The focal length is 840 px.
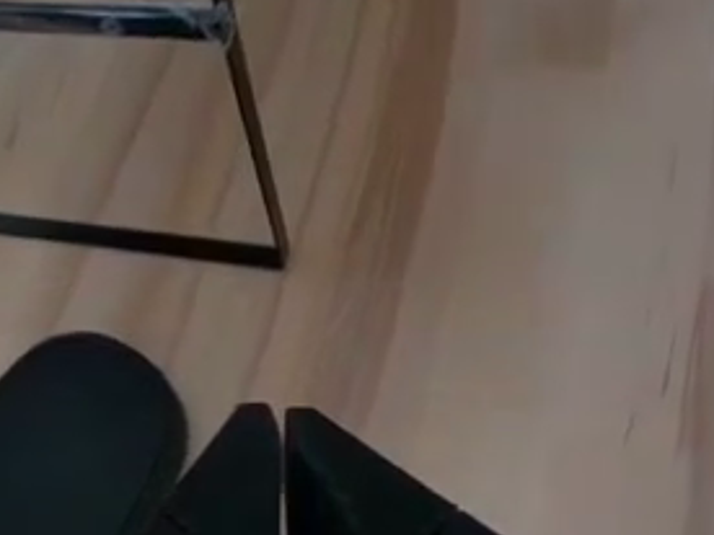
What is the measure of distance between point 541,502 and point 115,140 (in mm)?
258

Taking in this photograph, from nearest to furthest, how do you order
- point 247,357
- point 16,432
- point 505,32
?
point 16,432 → point 247,357 → point 505,32

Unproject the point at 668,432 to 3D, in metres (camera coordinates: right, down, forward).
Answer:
(0.111, 0.061, 0.327)

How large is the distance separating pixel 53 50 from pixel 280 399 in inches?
9.70

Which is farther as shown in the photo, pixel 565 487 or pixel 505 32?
pixel 505 32

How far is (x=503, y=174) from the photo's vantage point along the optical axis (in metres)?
0.388

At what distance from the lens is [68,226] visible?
38.5cm

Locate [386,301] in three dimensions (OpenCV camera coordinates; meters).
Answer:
(0.011, 0.014, 0.359)

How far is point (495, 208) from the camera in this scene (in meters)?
0.380

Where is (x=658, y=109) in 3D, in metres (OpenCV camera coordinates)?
(0.130, -0.069, 0.402)

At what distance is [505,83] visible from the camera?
414mm

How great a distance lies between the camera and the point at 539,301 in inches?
14.01

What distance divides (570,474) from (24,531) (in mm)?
200

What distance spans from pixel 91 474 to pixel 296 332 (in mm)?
104

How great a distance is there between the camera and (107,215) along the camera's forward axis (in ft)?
1.272

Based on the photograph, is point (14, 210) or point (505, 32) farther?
point (505, 32)

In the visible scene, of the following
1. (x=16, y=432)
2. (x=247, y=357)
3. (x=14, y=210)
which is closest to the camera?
(x=16, y=432)

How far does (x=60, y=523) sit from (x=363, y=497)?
0.245 metres

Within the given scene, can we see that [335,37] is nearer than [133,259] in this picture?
No

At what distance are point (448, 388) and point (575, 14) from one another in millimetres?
207

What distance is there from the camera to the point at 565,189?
0.382m

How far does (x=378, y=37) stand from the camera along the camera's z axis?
435 millimetres

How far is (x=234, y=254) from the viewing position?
0.371 m
